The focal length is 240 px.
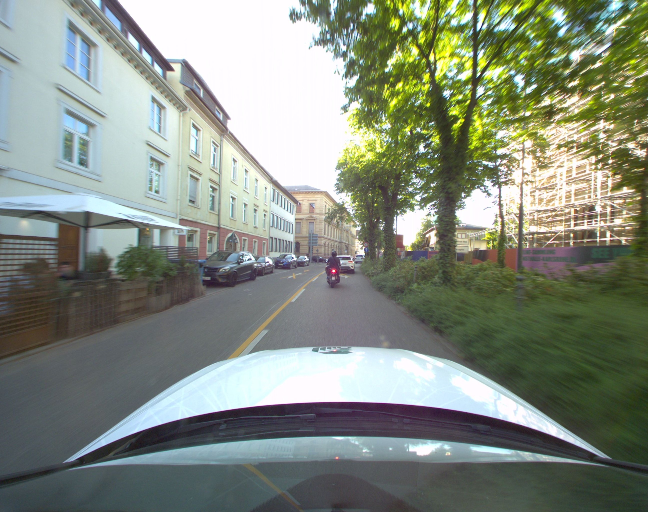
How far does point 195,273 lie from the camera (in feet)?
28.9

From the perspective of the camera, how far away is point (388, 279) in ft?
32.0

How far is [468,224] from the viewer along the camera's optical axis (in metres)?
72.6

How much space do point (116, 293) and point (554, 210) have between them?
30748 millimetres

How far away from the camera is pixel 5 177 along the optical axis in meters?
6.80

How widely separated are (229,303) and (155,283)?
80.4 inches

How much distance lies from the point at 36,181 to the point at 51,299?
6.24 metres

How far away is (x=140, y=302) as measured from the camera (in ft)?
20.1

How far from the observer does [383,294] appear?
9.05m

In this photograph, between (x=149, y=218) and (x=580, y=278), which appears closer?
(x=580, y=278)

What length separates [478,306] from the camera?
4255mm

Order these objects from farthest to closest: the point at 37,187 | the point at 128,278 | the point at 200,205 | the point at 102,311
the point at 200,205
the point at 37,187
the point at 128,278
the point at 102,311

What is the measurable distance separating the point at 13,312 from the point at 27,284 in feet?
2.78

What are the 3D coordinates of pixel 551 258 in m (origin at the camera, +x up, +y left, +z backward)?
(-0.17, -10.05, -10.92)

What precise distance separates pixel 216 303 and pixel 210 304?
18cm

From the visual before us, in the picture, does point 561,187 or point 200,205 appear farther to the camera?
point 561,187

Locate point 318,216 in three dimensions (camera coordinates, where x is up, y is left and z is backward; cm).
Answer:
(907, 243, -5779)

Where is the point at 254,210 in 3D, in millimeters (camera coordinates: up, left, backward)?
(4959, 8470, -27861)

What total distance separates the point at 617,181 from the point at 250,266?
14827 millimetres

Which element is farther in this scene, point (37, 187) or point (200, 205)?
point (200, 205)

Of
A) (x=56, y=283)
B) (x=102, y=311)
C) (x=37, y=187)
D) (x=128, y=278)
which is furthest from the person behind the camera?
(x=37, y=187)

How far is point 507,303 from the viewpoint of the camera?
138 inches

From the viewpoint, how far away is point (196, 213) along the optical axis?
16.6 metres
